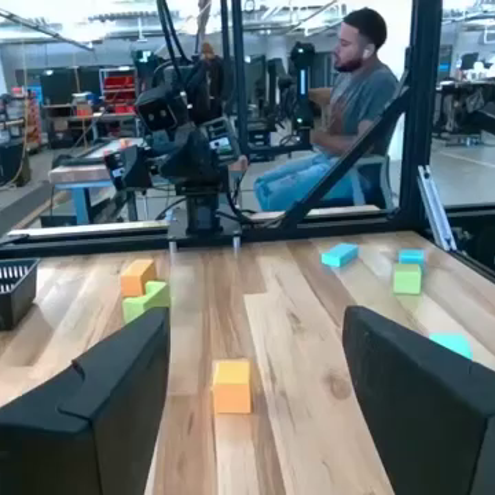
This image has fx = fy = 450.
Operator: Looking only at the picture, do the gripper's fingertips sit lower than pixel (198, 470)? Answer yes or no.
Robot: No
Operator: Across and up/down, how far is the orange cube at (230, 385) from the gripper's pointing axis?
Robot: 0.005 meters to the left, 0.167 meters down
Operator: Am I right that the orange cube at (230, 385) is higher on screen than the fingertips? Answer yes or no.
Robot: No
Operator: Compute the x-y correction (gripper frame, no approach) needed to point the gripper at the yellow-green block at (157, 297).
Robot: 0.089 meters to the left, 0.176 meters down
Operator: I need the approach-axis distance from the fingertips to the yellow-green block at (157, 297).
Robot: 0.381 meters
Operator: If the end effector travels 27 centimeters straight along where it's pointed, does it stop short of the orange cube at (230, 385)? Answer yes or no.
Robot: No
